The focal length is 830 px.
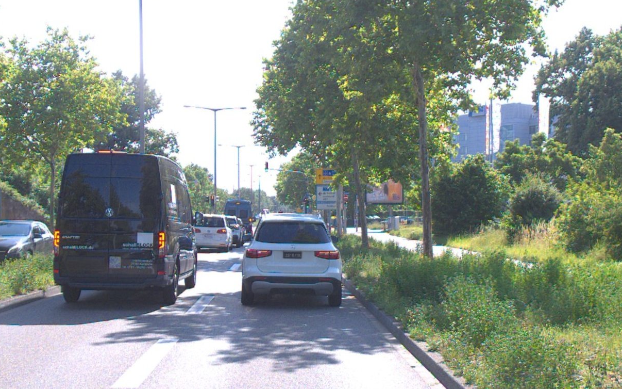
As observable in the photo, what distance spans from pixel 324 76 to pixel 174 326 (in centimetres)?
2154

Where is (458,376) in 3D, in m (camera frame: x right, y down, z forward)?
(1.35, 1.60, 7.62)

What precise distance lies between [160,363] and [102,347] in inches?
53.6

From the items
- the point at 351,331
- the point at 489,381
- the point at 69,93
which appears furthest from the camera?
the point at 69,93

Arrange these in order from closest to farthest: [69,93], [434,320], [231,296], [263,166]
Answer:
[434,320] < [231,296] < [69,93] < [263,166]

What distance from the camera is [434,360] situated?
872cm

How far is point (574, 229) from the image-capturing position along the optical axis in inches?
1227

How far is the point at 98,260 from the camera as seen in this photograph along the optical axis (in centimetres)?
1359

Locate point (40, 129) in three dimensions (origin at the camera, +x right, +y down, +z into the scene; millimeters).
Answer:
(-15884, -3627, 49022)

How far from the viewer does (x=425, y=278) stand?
547 inches

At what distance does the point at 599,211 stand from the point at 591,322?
56.2 ft

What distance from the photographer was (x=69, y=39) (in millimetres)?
52660

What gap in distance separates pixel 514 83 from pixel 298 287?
1067 cm

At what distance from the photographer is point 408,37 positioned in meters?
16.8

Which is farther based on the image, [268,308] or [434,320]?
[268,308]

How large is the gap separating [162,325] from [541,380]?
674 cm

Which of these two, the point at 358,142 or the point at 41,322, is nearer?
the point at 41,322

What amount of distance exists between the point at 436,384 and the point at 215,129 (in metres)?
63.3

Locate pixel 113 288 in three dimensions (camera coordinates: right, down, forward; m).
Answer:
(-3.20, 1.45, 13.42)

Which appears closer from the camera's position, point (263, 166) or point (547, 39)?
point (547, 39)

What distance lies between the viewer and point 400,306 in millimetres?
12708

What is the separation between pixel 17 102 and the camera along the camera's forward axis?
160 ft

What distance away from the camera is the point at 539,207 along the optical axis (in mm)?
39167
